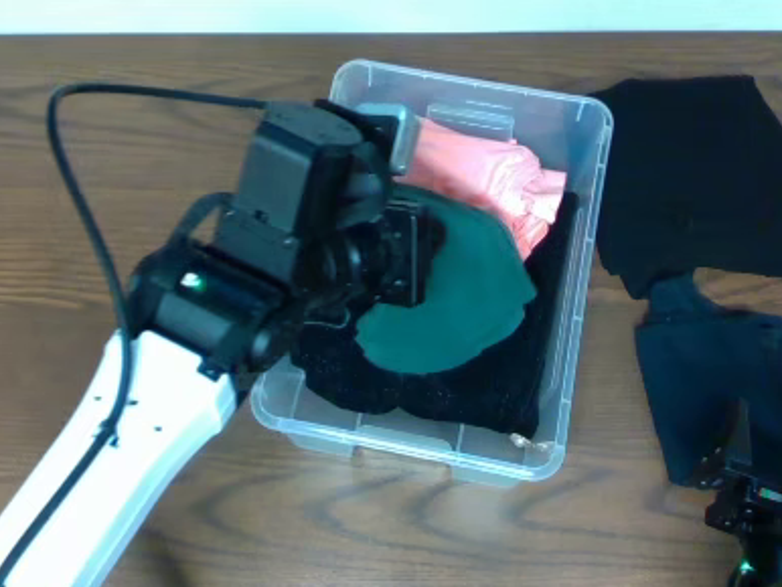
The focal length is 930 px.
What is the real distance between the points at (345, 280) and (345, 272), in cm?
0.6
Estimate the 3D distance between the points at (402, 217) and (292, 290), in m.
0.115
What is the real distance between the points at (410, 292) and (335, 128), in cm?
13.3
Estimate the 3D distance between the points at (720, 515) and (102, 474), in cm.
49.1
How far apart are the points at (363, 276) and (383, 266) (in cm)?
2.0
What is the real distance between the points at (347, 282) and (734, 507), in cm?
34.9
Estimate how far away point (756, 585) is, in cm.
68.1
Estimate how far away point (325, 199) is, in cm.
51.9
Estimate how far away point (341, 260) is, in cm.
57.4
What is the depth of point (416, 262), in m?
0.601
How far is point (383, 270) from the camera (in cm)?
61.2
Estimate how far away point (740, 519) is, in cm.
71.2
